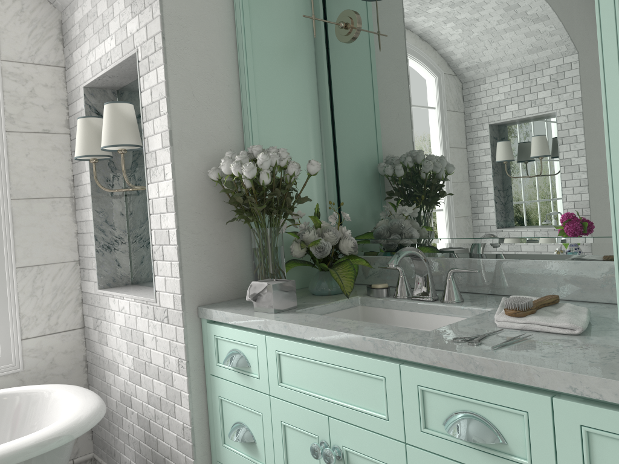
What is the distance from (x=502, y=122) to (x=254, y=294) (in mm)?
1099

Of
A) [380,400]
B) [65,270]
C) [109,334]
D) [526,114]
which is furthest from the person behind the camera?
[65,270]

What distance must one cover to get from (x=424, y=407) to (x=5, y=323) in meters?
2.38

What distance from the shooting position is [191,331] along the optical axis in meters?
2.19

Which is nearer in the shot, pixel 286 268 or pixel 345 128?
pixel 286 268

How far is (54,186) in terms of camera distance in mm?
3007

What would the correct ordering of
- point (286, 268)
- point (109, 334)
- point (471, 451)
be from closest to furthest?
point (471, 451) → point (286, 268) → point (109, 334)

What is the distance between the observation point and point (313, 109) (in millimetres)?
2611

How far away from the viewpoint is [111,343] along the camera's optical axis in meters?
2.77

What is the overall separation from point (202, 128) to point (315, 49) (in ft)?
2.47

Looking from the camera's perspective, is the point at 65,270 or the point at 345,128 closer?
the point at 345,128

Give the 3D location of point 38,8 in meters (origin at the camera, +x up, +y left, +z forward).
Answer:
(1.12, 1.52, 3.00)

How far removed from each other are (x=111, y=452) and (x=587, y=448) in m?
2.54

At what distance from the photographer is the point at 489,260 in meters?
1.98

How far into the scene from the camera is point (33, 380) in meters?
2.89

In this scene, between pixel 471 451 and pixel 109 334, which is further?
pixel 109 334

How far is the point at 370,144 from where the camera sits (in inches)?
95.0

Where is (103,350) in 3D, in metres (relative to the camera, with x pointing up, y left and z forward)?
(-0.75, 1.10, 2.86)

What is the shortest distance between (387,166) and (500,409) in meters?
1.31

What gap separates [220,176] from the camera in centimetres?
219

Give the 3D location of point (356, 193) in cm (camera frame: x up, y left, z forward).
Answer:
(8, -22, 250)

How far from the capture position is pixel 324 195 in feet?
8.64

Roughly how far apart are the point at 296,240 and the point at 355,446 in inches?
36.6
